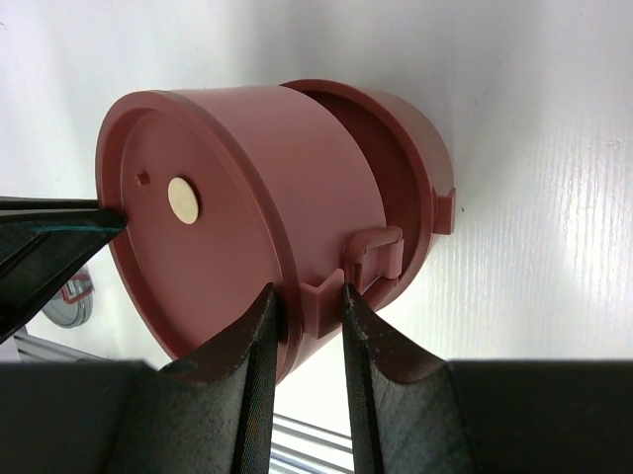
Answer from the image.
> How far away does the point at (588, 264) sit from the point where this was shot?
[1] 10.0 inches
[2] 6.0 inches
[1]
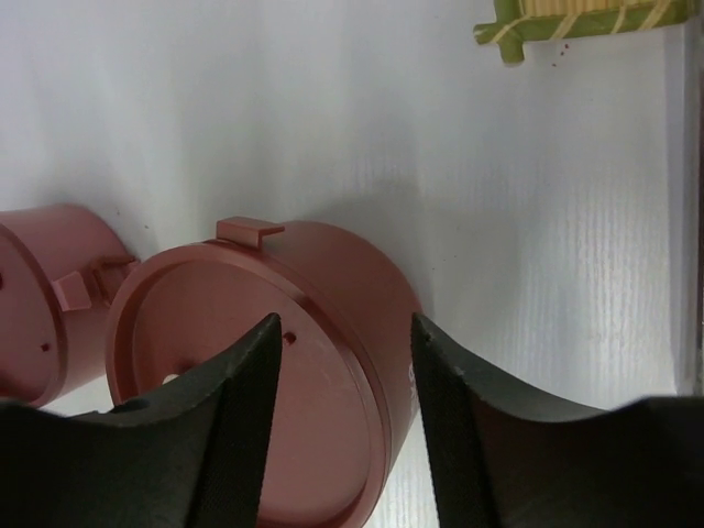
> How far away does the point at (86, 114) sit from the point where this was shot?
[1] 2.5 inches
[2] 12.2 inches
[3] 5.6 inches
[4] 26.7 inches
[2]
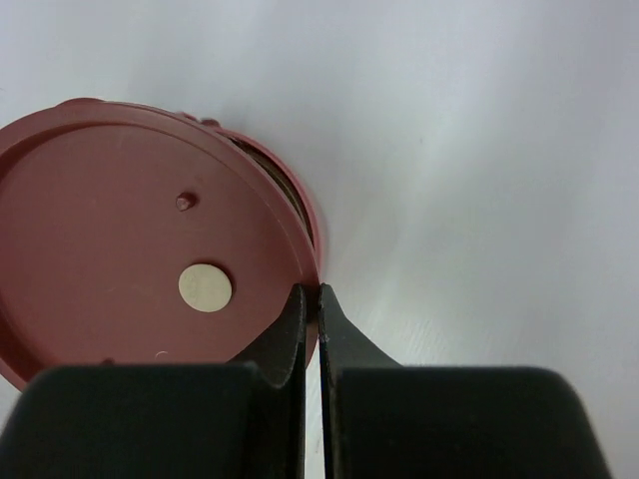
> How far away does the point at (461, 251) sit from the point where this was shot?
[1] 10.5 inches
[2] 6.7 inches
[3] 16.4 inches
[1]
